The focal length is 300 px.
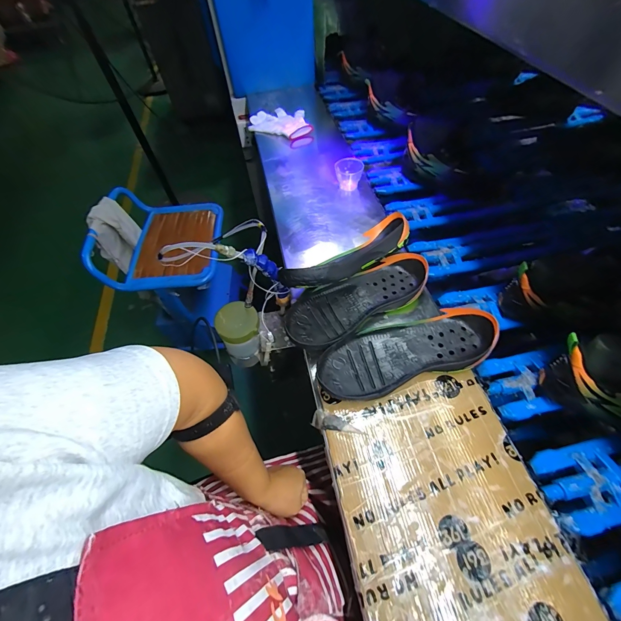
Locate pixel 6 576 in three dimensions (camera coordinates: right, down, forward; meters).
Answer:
(-0.126, 0.110, 0.126)

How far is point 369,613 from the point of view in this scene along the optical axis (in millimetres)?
313

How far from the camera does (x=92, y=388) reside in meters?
0.200

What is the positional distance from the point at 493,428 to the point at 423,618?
22.3 cm

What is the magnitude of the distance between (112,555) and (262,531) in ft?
0.795

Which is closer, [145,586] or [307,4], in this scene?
[145,586]

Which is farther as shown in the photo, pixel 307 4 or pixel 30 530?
pixel 307 4

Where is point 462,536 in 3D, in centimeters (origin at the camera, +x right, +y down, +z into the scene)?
(17.3, 25.6, 34.4)

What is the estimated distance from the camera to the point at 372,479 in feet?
1.243

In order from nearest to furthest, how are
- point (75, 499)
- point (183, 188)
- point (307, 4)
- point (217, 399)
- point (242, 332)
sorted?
point (75, 499)
point (217, 399)
point (242, 332)
point (307, 4)
point (183, 188)

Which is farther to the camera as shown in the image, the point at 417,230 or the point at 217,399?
the point at 417,230

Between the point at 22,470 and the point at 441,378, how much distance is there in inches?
17.76

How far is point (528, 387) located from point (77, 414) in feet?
1.816

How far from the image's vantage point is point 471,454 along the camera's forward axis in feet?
1.274

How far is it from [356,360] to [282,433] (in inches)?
31.91

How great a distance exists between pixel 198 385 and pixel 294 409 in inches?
34.84

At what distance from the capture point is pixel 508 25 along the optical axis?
2.483 ft

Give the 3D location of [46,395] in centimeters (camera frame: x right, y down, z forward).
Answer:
(-15.0, 4.8, 17.2)

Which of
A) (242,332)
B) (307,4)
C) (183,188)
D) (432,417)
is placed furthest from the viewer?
(183,188)

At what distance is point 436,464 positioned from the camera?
384 millimetres

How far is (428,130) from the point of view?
69.3 cm

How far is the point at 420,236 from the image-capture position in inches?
27.15

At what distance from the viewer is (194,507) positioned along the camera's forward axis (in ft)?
0.758
